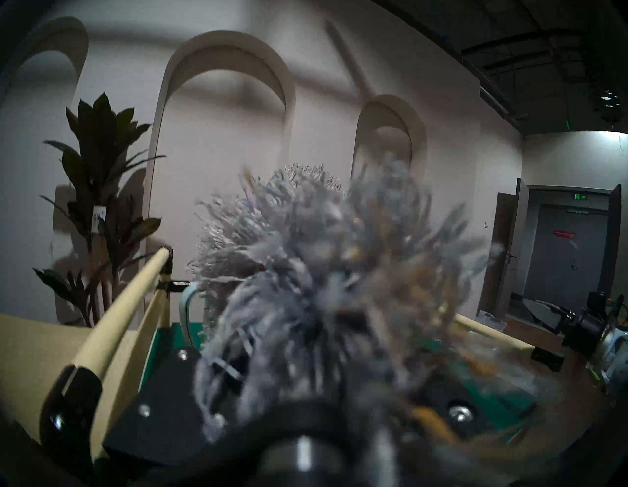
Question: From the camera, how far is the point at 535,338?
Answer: Roughly 8.7 feet.

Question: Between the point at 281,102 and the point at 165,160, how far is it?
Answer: Roughly 2.9 feet.

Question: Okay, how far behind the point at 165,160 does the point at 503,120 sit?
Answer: Roughly 5.5 feet.

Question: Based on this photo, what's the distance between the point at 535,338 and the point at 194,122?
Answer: Roughly 14.9 feet.

